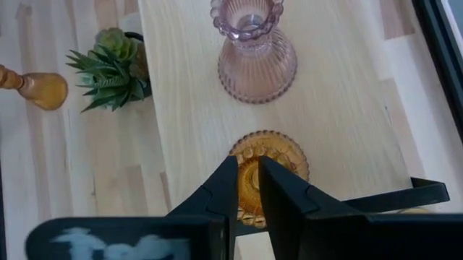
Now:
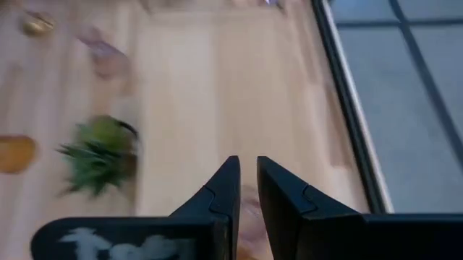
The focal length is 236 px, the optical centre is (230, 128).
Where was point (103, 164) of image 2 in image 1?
[115, 72]
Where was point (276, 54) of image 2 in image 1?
out of view
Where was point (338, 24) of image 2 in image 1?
out of view
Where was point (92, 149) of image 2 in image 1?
[102, 59]
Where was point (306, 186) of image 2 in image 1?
on the gripper
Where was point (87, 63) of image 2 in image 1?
out of view
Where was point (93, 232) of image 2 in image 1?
on the gripper
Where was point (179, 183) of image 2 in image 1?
[191, 64]
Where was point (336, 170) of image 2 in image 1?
[393, 42]
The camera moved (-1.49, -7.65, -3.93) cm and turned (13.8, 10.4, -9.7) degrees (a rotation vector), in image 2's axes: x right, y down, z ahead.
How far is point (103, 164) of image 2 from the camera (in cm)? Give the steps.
Same point in image 1: (115, 72)
Lens distortion: small
Without the rotation = (115, 72) rotated by (-13.8, -10.4, 9.7) degrees = (70, 103)
Disparity in y = 103 - 164 = -61 px
Pixels from centre = 103 - 128 = -25 px
Depth = (focal length * move down - pixels from centre * move ahead) / disparity = (236 * (-7.65) - (-25) * (-3.93)) / (-61) = (-1805.4 - 98.25) / (-61) = -1903.65 / (-61) = 31.2 cm
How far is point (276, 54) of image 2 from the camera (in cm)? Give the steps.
Same point in image 1: out of view, so can't triangulate
Depth by eye: about 43.9 cm
